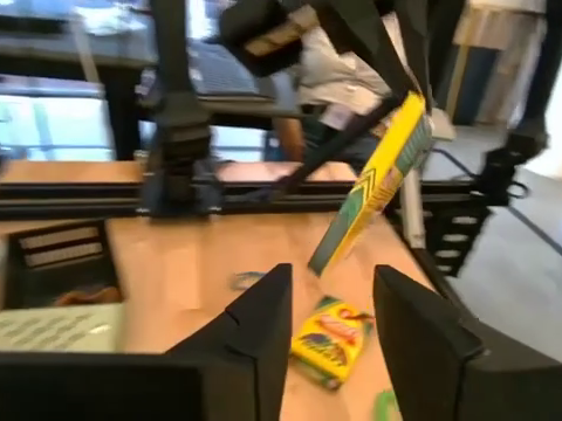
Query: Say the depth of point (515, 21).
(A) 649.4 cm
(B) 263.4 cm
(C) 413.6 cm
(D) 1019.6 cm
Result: B
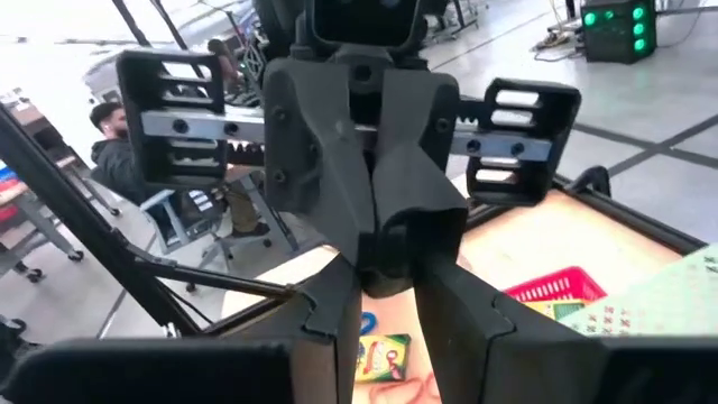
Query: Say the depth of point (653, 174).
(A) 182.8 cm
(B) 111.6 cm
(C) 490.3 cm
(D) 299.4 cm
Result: A
